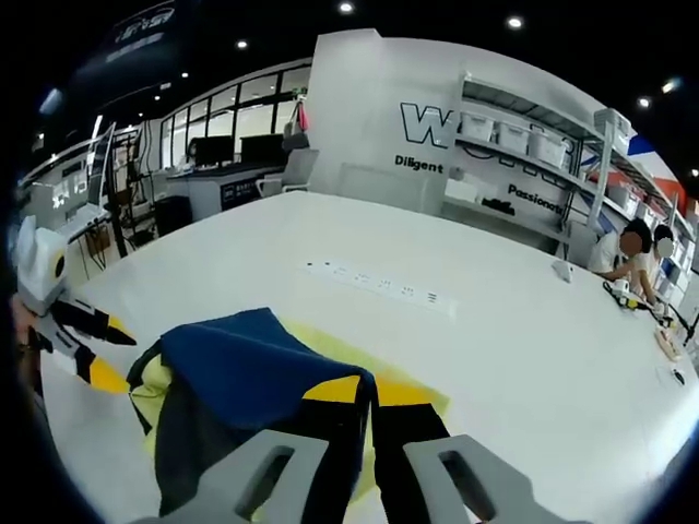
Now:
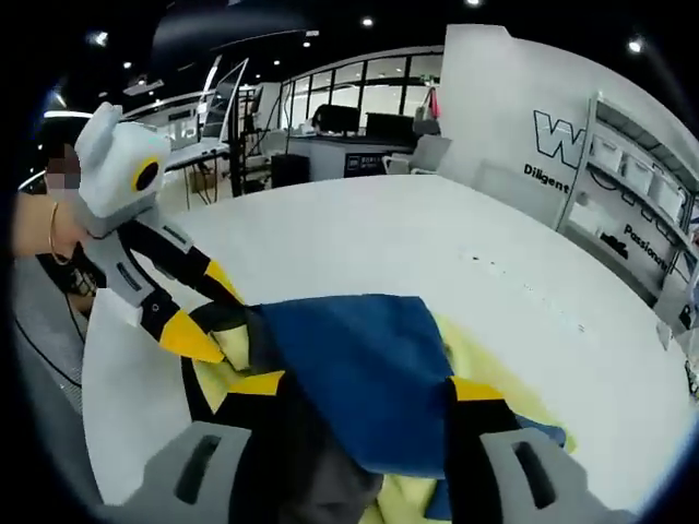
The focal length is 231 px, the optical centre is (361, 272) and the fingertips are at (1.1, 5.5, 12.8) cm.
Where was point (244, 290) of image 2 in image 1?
[135, 330]
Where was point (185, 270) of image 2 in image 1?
[95, 327]
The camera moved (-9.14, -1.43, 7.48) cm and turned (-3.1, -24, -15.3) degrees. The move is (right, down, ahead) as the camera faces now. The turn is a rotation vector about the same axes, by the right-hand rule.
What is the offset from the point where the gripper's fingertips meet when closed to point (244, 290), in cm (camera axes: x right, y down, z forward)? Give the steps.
In image 1: (135, 330)
Lens distortion: too large to triangulate
Estimated depth: about 23.8 cm
Right of the camera: about -13.3 cm
Down from the camera: about 2.1 cm
From the fingertips = (right, down, depth) - fingertips = (-13.3, 2.1, 23.8) - (1.1, 5.5, 12.8) = (-14.4, -3.4, 11.0) cm
Between the fingers? no
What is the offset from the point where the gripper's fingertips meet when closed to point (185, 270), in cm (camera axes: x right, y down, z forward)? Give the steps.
In image 1: (95, 327)
Lens distortion: too large to triangulate
Estimated depth: about 14.4 cm
Right of the camera: about -13.9 cm
Down from the camera: about -0.2 cm
From the fingertips = (right, down, depth) - fingertips = (-13.9, -0.2, 14.4) - (1.1, 5.5, 12.8) = (-15.0, -5.7, 1.6) cm
Between the fingers? no
